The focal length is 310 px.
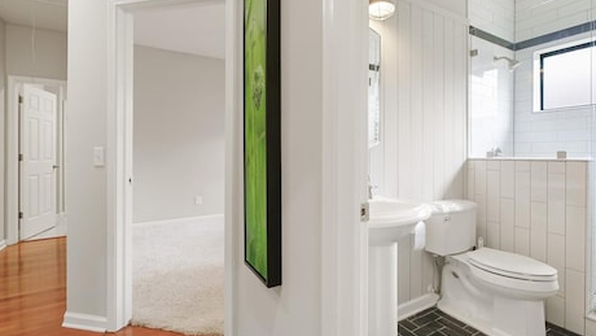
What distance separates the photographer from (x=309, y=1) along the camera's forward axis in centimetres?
106

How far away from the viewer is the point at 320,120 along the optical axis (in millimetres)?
1008

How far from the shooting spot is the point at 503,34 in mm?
2677

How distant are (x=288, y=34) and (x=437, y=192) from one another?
1.75 meters

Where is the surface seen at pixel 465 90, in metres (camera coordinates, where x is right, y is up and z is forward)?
(1.43, 0.66, 2.50)

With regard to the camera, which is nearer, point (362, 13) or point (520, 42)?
point (362, 13)

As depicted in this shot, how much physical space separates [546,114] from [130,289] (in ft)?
11.4

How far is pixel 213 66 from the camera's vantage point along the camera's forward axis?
507 centimetres

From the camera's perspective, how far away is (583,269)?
1854 millimetres

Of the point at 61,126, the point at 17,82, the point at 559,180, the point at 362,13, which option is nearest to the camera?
the point at 362,13

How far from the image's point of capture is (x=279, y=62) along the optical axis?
1.24 metres

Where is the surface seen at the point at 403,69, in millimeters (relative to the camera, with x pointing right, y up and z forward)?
(766, 706, 2155)

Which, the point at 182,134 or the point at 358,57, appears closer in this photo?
the point at 358,57

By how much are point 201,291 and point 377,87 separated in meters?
2.01

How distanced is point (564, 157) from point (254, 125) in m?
2.17

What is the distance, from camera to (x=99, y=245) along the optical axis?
81.9 inches

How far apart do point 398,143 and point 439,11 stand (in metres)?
1.11

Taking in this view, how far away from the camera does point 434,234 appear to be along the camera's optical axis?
214 centimetres

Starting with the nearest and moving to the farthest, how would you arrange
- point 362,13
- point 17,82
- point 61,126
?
point 362,13 → point 17,82 → point 61,126

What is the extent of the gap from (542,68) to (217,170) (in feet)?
14.5

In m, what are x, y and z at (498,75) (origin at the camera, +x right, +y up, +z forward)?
(1.83, 0.84, 2.66)

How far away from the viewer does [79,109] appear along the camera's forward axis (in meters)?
2.08

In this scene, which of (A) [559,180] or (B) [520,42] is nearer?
(A) [559,180]
